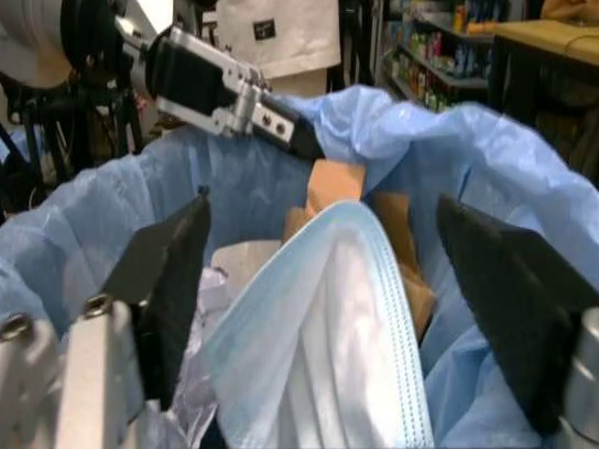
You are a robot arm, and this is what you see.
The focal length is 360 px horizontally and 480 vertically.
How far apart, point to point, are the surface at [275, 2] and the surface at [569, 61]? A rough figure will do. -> 1.00 m.
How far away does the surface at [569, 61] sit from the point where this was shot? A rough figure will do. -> 1.16 m.
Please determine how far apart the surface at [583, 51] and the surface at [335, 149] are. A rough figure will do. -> 1.26 m.
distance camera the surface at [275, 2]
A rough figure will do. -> 0.80 m.
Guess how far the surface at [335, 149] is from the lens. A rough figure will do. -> 0.24 m.
